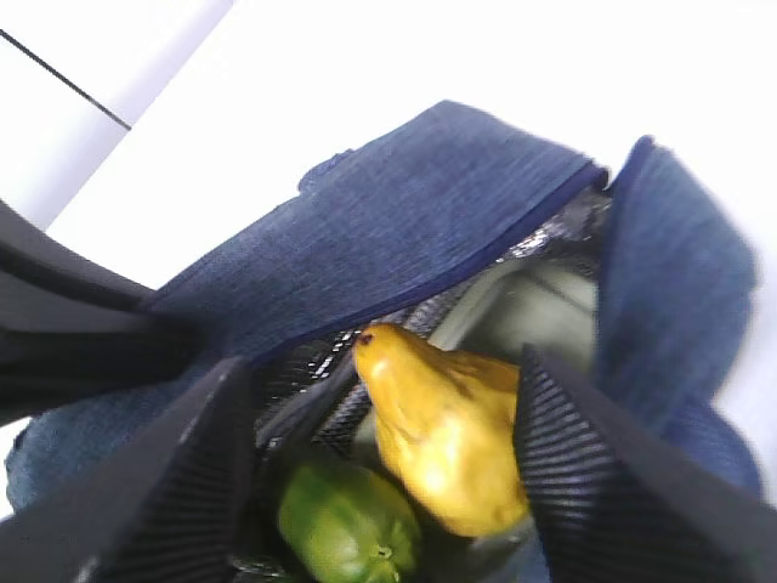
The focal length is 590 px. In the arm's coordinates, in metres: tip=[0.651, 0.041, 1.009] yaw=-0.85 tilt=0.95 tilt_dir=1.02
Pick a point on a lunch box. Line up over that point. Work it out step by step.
Lunch box: pixel (522, 310)
Going straight down, the gripper lands at: (552, 499)
Gap right in the picture ≈ 0.007 m (measured parallel to the ground, though from here the point appears left of the landing spot)
Gap up in the picture ≈ 0.079 m
Picture right, in the arm's axes = (cos(yaw), sin(yaw)) = (cos(-0.85), sin(-0.85)) = (0.660, -0.751)
Picture up, in the arm's axes = (-sin(yaw), cos(yaw)) = (0.751, 0.660)
Move = gap right × picture right + gap up × picture up = 0.007 × (0.660, -0.751) + 0.079 × (0.751, 0.660) = (0.064, 0.047) m
New position = tip + move = (0.651, 0.041) + (0.064, 0.047) = (0.715, 0.088) m
Distance to move = √(0.064² + 0.047²) = 0.079 m
Lined up before the move (within 0.02 m)? 0.079 ≥ 0.02, so no
